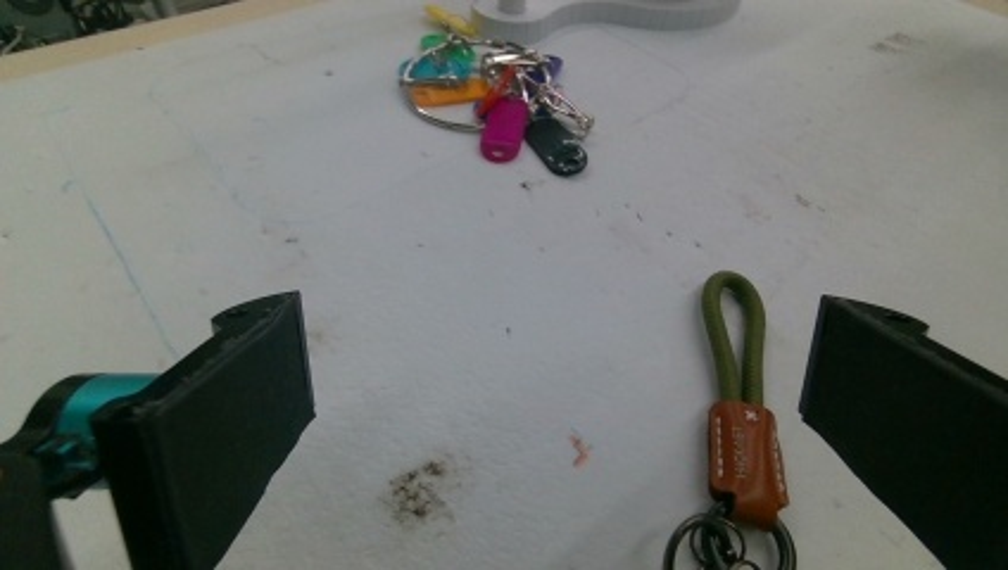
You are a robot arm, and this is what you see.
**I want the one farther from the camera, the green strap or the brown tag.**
The green strap.

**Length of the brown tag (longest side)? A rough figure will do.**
0.04m.

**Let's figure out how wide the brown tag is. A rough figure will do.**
0.02m.

